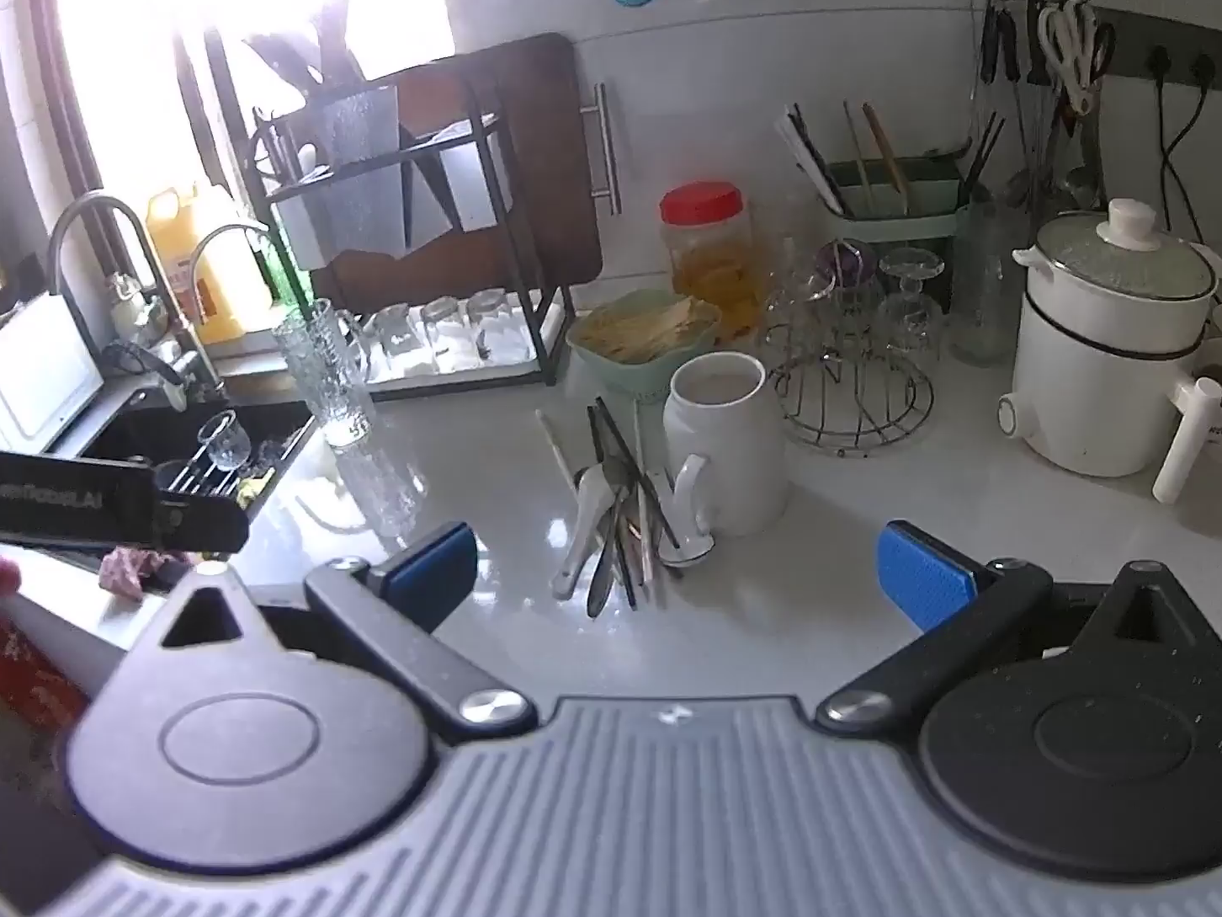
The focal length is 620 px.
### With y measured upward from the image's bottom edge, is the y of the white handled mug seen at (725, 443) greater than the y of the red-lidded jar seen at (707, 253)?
no

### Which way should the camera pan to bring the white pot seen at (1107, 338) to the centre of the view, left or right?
right

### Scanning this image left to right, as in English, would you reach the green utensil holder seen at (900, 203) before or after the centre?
after

